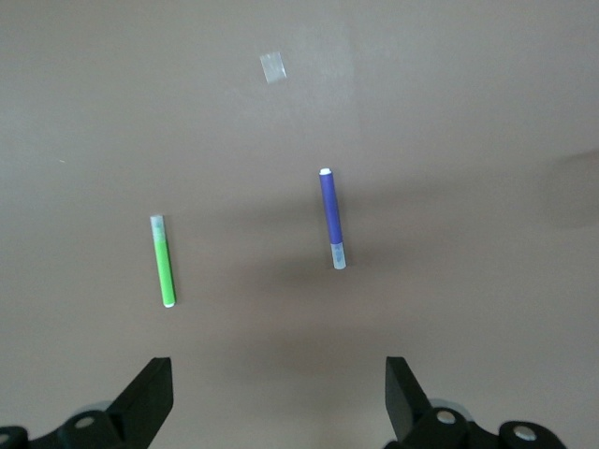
Q: Compute the depth of the purple-blue pen in camera coordinates.
A: 18.2 inches
Q: Point to the green pen.
A: [163, 261]
